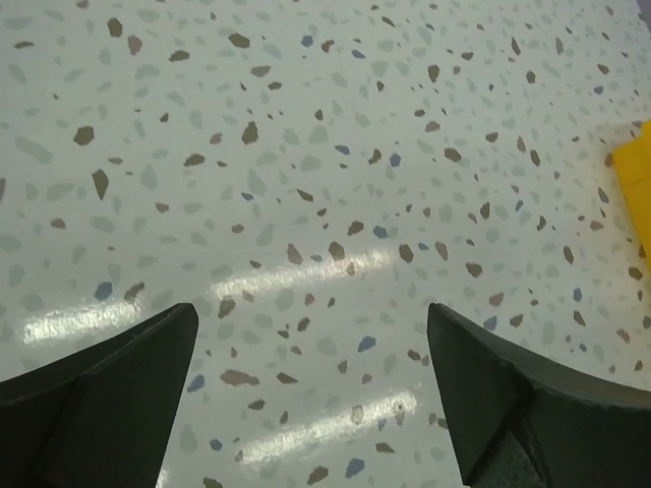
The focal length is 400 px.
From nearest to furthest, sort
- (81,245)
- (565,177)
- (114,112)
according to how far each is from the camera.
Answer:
(81,245), (114,112), (565,177)

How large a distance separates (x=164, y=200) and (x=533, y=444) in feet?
1.084

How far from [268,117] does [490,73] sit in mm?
285

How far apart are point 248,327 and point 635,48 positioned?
0.661m

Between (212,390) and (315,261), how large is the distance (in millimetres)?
138

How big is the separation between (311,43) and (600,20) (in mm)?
442

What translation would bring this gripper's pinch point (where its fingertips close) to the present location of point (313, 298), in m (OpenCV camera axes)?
(-0.008, 0.021, 0.207)

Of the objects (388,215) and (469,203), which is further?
(469,203)

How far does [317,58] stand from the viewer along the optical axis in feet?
1.360

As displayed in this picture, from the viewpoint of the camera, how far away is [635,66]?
0.556 m

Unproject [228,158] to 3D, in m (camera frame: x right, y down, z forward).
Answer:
(-0.095, -0.082, 0.363)

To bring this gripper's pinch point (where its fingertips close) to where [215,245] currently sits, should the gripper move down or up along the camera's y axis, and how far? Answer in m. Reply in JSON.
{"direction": "up", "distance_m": 0.026}

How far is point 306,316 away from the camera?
13.76 inches

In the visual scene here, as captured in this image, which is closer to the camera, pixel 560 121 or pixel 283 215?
pixel 283 215

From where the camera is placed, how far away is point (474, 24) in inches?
19.25

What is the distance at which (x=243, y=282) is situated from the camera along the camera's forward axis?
34.1 cm

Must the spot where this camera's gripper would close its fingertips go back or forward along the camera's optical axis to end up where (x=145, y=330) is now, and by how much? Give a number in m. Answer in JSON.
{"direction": "back", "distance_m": 0.037}

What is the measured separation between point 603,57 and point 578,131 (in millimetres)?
142

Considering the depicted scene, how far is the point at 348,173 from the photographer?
393 mm

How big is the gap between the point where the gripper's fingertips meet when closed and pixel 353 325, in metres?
0.218

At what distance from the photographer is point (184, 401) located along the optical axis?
308 millimetres

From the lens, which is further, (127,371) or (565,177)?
(565,177)

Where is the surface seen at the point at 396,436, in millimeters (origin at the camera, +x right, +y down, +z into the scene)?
(56, 167, 347)

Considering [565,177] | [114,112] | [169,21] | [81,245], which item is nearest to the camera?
[81,245]

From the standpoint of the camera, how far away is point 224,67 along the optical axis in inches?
15.06

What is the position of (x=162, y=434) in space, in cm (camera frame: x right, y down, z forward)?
(-5.1, 5.6, 11.7)

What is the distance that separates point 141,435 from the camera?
10.5 centimetres
